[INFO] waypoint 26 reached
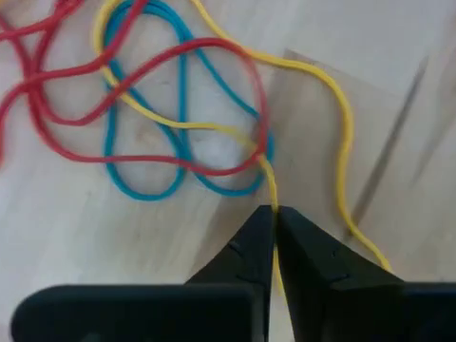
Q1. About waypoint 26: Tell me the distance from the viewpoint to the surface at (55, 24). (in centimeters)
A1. About 9.7 centimetres

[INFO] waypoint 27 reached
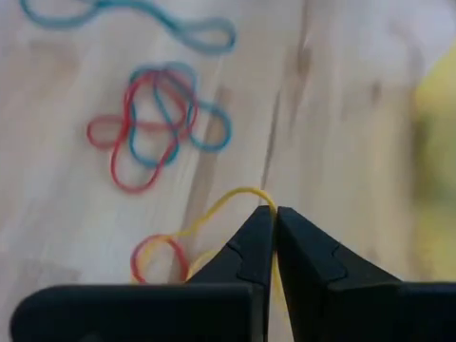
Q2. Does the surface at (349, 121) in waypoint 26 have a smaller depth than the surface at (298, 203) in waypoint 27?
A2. Yes

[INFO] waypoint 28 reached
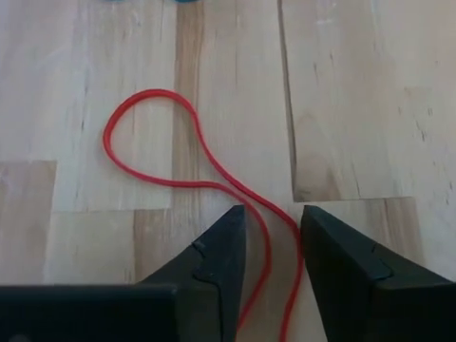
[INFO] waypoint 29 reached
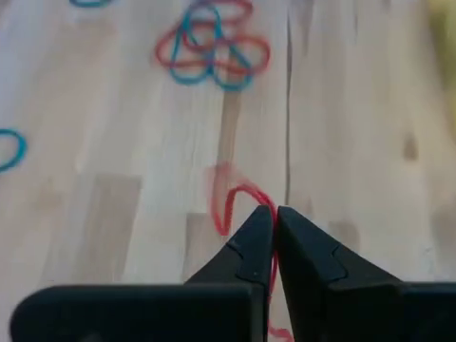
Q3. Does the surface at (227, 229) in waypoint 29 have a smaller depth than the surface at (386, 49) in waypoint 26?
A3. No

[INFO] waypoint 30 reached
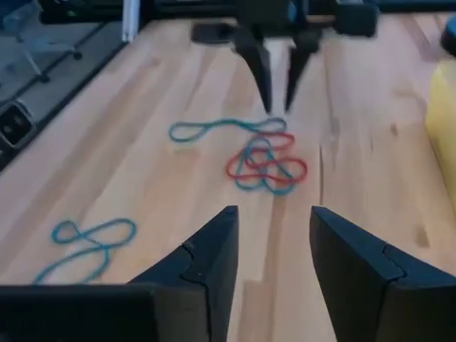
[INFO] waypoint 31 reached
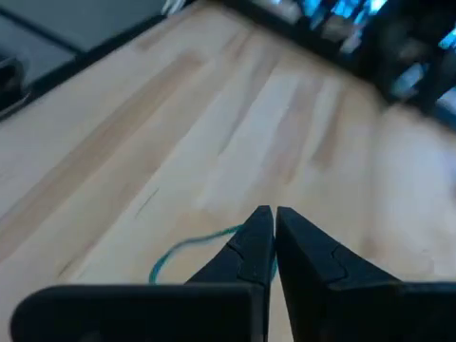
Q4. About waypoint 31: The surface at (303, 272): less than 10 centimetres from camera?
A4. Yes

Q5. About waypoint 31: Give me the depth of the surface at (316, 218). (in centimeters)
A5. About 33.2 centimetres

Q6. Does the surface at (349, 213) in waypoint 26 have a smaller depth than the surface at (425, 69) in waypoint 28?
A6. Yes

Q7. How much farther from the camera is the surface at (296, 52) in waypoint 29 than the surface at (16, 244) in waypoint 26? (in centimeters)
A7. 12.8 centimetres

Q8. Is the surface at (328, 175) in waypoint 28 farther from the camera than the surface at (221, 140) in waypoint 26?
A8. Yes

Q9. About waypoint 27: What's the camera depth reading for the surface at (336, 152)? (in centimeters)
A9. About 22.5 centimetres

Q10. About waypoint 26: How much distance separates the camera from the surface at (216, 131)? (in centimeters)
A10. About 9.3 centimetres

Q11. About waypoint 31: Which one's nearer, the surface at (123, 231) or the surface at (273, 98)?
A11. The surface at (123, 231)

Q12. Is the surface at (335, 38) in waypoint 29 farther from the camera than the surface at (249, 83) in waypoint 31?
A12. No

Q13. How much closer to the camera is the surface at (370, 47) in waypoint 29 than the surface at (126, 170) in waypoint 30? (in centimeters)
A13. 12.0 centimetres

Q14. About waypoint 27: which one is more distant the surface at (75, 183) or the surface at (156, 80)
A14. The surface at (156, 80)

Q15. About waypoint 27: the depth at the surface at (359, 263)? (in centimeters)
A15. About 6.5 centimetres

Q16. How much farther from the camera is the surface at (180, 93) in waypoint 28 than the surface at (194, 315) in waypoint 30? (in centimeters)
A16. 7.3 centimetres

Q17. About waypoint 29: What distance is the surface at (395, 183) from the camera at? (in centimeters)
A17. About 19.1 centimetres

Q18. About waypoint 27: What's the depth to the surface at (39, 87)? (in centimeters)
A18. About 19.6 centimetres

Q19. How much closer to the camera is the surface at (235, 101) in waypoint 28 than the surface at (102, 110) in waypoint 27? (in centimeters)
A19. 7.7 centimetres

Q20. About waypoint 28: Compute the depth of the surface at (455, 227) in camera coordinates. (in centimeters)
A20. About 10.6 centimetres

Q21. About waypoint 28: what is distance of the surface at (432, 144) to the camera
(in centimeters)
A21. About 11.4 centimetres

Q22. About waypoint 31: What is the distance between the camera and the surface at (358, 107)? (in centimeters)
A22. About 50.7 centimetres

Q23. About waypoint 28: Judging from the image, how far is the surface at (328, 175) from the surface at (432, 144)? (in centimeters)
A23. About 4.4 centimetres

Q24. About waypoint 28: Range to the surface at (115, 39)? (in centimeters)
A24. About 13.1 centimetres

